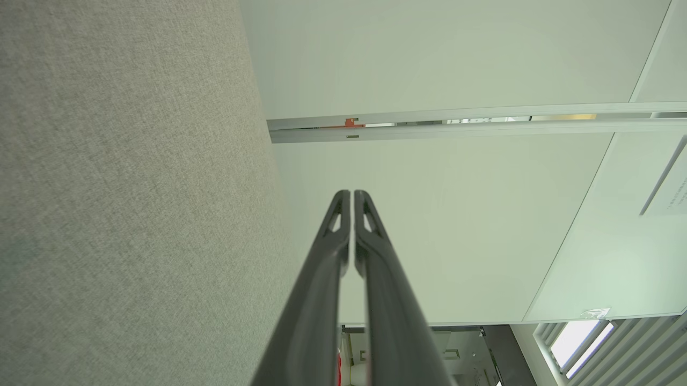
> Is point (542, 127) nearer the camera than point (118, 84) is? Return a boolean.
False
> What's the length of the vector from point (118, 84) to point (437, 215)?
0.851 m
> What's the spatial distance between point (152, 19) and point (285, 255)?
0.365 m
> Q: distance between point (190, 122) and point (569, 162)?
0.922 m
